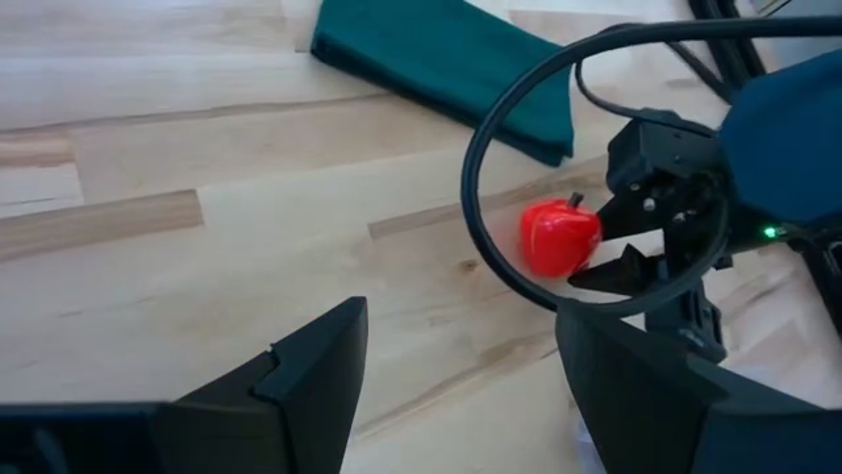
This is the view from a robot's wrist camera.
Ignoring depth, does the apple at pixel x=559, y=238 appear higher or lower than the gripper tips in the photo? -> higher
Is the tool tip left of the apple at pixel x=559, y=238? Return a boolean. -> true
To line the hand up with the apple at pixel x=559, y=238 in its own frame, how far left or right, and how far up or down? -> right: 0.084 meters and down: 0.046 meters
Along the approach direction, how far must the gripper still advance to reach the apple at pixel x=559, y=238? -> 0.186 meters
